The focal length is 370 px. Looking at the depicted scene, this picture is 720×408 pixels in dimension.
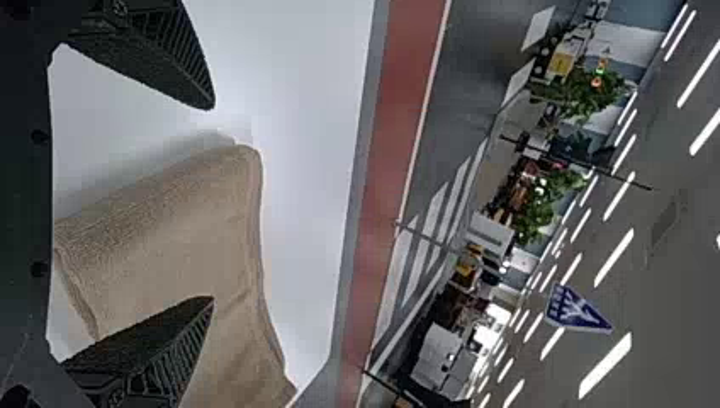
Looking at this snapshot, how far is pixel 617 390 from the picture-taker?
12.948 feet

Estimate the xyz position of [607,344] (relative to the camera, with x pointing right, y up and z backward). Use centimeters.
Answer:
(321.8, -184.8, -474.6)

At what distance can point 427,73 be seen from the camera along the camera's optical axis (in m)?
2.932

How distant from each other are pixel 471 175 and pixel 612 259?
2.734 metres

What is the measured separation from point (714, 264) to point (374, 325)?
11.677ft

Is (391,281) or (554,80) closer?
(391,281)

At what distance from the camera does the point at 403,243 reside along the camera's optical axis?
431.7 centimetres

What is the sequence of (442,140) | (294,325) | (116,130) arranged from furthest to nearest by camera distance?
(442,140) → (294,325) → (116,130)

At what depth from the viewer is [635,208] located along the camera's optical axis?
20.464 feet

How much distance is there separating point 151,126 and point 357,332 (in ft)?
14.067

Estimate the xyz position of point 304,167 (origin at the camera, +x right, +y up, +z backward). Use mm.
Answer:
(-72, 46, -481)

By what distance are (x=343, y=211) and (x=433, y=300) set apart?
812.1 cm

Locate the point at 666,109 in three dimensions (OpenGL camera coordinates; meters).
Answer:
(6.259, 1.896, -7.437)

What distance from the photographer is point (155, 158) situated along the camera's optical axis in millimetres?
294

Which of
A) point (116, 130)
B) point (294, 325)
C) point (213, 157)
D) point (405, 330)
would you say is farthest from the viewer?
point (405, 330)

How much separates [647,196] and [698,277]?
10.005 feet

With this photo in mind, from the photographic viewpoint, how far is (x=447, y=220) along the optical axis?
236.21 inches

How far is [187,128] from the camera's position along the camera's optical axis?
30.9 centimetres

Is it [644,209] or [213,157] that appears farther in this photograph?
[644,209]

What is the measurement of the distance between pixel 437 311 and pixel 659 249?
192.91 inches

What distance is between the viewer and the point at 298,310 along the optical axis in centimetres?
63.9

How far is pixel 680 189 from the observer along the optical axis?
4879 mm

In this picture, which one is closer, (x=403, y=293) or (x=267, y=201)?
(x=267, y=201)
